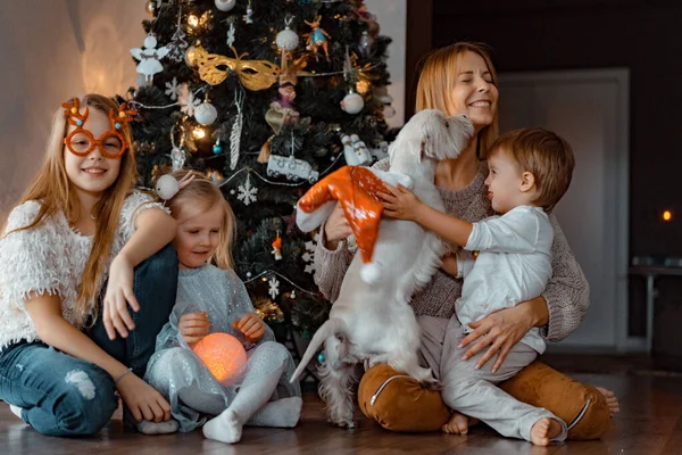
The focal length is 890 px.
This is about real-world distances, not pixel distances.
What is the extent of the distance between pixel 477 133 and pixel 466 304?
0.57 meters

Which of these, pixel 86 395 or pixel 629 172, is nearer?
pixel 86 395

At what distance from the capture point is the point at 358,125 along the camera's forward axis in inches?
124

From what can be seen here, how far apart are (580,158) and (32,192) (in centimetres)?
494

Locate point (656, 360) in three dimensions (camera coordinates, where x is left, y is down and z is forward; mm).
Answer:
(-1948, 818, 5477)

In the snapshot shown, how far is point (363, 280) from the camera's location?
201cm

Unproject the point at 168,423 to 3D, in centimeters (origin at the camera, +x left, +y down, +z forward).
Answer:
(38, 44, 198)

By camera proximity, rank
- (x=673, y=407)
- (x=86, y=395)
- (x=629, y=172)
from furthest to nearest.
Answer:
(x=629, y=172), (x=673, y=407), (x=86, y=395)

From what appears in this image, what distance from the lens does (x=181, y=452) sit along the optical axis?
1.72 meters

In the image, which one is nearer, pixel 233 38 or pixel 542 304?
pixel 542 304

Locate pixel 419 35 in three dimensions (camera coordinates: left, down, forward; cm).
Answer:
(-36, -88, 407)

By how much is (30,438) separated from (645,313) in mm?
5285

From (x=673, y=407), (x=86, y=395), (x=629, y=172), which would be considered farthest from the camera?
(x=629, y=172)

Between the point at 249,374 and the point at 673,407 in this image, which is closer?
the point at 249,374

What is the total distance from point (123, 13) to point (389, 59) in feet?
4.10

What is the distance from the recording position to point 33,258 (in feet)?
6.55

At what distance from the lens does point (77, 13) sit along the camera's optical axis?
3875 millimetres

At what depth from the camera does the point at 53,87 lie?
12.1 ft

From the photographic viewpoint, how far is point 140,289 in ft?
6.71

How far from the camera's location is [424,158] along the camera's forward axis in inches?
83.4

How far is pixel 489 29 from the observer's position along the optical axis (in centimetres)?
673

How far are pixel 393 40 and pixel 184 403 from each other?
239 cm

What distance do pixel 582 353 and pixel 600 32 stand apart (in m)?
2.36
